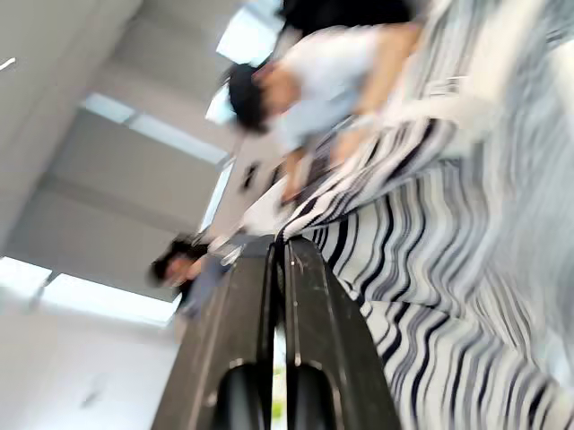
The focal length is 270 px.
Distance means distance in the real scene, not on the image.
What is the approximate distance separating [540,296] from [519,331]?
2.6cm

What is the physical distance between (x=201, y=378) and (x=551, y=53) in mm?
224

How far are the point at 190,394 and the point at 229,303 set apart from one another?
0.019 m

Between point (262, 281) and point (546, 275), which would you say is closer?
point (262, 281)

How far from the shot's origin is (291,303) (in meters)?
0.062

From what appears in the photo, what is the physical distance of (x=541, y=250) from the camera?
0.159 metres

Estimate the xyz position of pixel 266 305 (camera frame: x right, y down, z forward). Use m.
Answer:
(-0.005, 0.018, 0.064)

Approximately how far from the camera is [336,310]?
62mm

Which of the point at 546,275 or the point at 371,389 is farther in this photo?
the point at 546,275

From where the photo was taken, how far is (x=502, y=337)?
0.490ft

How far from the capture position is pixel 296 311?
2.37 inches

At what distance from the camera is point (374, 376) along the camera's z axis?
52 millimetres

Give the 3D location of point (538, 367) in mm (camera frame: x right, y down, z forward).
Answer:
(136, 75, 146)

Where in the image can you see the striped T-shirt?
(430,295)

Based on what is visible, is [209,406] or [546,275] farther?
[546,275]

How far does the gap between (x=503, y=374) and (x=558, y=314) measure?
0.053 m

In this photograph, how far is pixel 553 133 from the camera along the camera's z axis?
153 millimetres

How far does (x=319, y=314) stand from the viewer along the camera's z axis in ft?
0.198
